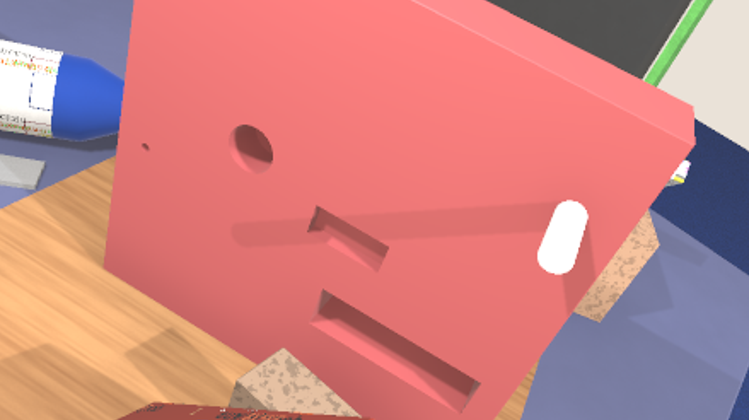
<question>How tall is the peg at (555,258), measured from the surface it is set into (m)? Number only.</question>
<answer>0.03</answer>
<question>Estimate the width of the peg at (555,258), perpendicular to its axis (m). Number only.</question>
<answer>0.01</answer>
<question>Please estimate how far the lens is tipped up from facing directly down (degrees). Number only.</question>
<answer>56</answer>
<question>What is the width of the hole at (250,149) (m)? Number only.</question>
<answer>0.02</answer>
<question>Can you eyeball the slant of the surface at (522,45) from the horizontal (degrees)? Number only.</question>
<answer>1</answer>
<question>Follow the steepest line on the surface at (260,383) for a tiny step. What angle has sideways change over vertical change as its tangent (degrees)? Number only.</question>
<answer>89</answer>
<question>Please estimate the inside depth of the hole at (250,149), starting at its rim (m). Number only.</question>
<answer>0.02</answer>
